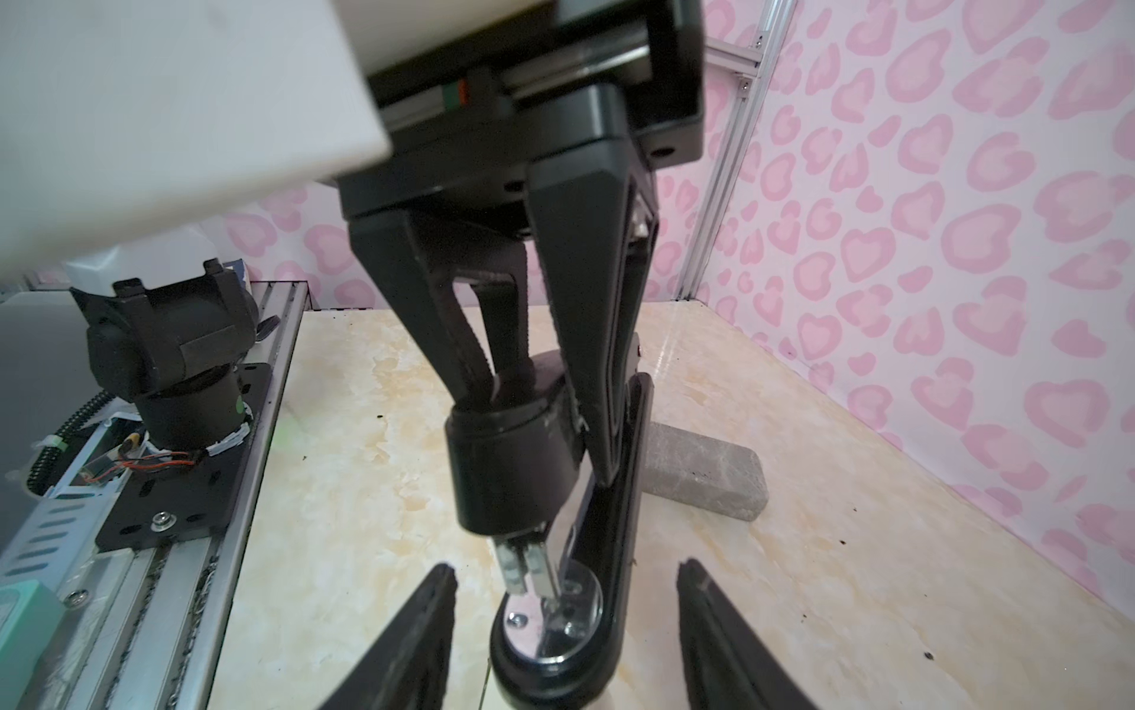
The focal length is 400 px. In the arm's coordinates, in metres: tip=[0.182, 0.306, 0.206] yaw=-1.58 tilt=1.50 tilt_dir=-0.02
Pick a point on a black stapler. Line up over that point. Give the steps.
Black stapler: pixel (589, 615)
Spot straight below the gripper: (556, 596)
Gap right in the picture ≈ 0.010 m
Gap up in the picture ≈ 0.000 m
Picture right, in the arm's axes = (cos(yaw), sin(yaw)) = (cos(-1.58), sin(-1.58)) = (-0.009, -1.000)
Picture up, in the arm's axes = (-sin(yaw), cos(yaw)) = (1.000, -0.009)
Move = gap right × picture right + gap up × picture up = 0.010 × (-0.009, -1.000) + 0.000 × (1.000, -0.009) = (0.000, -0.010) m
New position = tip + move = (0.182, 0.306) + (0.000, -0.010) = (0.182, 0.296) m
Length of the move = √(0.000² + (-0.010)²) = 0.010 m
Lined up before the move (within 0.02 m)? 0.010 < 0.02, so yes
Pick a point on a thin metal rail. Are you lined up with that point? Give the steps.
Thin metal rail: pixel (522, 566)
Spot straight below the gripper: (556, 596)
Gap right in the picture ≈ -0.009 m
Gap up in the picture ≈ 0.001 m
Picture right, in the arm's axes = (cos(yaw), sin(yaw)) = (cos(-1.58), sin(-1.58)) = (-0.009, -1.000)
Picture up, in the arm's axes = (-sin(yaw), cos(yaw)) = (1.000, -0.009)
Move = gap right × picture right + gap up × picture up = -0.009 × (-0.009, -1.000) + 0.001 × (1.000, -0.009) = (0.001, 0.009) m
New position = tip + move = (0.182, 0.306) + (0.001, 0.009) = (0.183, 0.315) m
Length of the move = √(0.001² + 0.009²) = 0.009 m
Lined up (within 0.02 m)? 0.009 < 0.02, so yes
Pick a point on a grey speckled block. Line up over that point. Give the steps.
Grey speckled block: pixel (699, 470)
Spot straight below the gripper: (556, 596)
Gap right in the picture ≈ 0.158 m
Gap up in the picture ≈ 0.214 m
Picture right, in the arm's axes = (cos(yaw), sin(yaw)) = (cos(-1.58), sin(-1.58)) = (-0.009, -1.000)
Picture up, in the arm's axes = (-sin(yaw), cos(yaw)) = (1.000, -0.009)
Move = gap right × picture right + gap up × picture up = 0.158 × (-0.009, -1.000) + 0.214 × (1.000, -0.009) = (0.213, -0.160) m
New position = tip + move = (0.182, 0.306) + (0.213, -0.160) = (0.395, 0.146) m
Length of the move = √(0.213² + (-0.160)²) = 0.266 m
Lined up before the move (within 0.02 m)? 0.266 ≥ 0.02, so no
